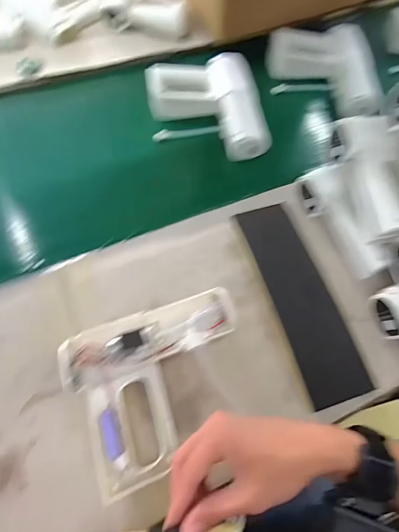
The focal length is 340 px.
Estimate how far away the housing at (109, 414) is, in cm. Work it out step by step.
Endpoints: (60, 378), (236, 318)
Real span ≈ 22.3 cm
Span in the image = √((236 - 60)² + (378 - 318)²) = 186 px
Depth = focal length · real span / span in the image = 340 · 22.3 / 186 = 40.8 cm
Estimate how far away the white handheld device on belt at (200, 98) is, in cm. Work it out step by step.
Endpoints: (149, 107), (262, 107)
Real span ≈ 20.5 cm
Span in the image = 262 - 149 = 113 px
Depth = focal length · real span / span in the image = 340 · 20.5 / 113 = 61.7 cm
